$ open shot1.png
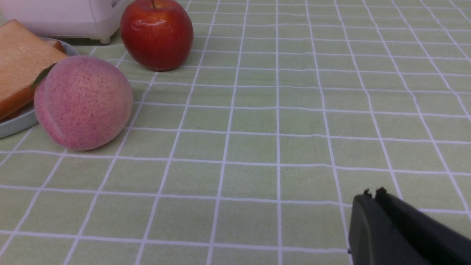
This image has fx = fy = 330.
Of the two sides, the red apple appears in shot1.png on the left.
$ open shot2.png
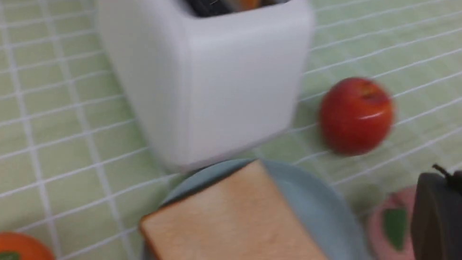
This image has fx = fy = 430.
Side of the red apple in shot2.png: right.
